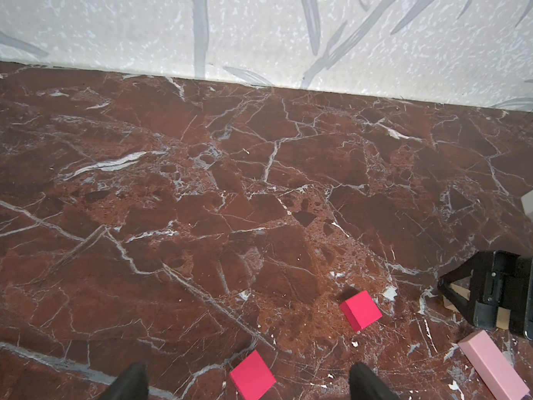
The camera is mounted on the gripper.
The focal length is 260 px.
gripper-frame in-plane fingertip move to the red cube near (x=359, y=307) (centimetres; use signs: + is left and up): [-11.7, -10.3]
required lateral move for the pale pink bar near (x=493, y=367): right
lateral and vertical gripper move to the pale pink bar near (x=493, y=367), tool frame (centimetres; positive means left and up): [-25.2, -15.0]
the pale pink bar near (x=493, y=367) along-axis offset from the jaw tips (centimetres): 11.6
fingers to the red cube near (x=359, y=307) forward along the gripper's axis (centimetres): 14.9
